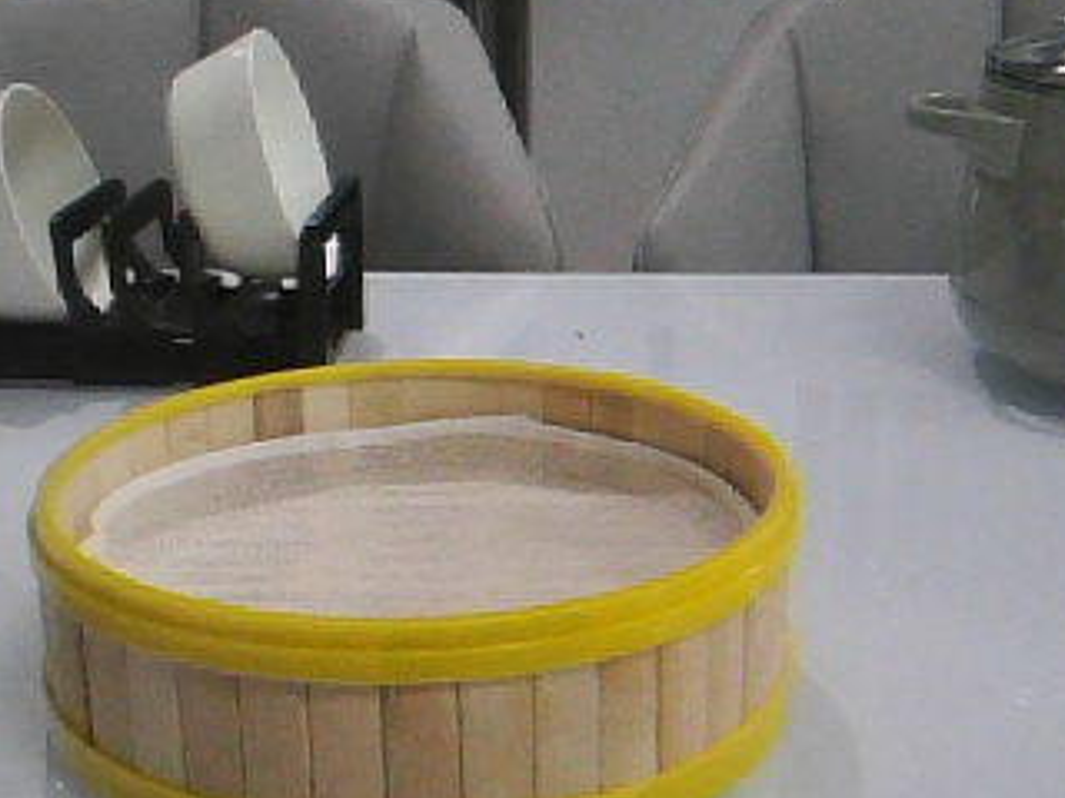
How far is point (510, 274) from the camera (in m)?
0.988
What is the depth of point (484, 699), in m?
0.387
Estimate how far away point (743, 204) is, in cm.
104.6
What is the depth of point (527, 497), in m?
0.564
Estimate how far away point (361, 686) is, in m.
0.383
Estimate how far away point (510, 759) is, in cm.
39.4
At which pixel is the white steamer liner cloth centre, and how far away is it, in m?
(357, 520), 0.543 m
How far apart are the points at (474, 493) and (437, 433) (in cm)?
3.0
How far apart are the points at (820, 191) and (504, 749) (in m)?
0.781
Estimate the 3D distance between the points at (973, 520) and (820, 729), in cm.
17.9
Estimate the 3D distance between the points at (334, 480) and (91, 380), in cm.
24.1
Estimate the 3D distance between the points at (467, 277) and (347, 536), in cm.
50.5
